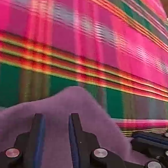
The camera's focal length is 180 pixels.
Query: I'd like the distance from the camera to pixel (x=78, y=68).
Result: 7.6 inches
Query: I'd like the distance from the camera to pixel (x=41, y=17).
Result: 6.9 inches
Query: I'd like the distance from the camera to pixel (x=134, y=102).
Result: 9.9 inches
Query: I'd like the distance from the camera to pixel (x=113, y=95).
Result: 8.7 inches
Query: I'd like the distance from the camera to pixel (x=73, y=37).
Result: 7.9 inches
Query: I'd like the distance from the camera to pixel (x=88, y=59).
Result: 8.1 inches
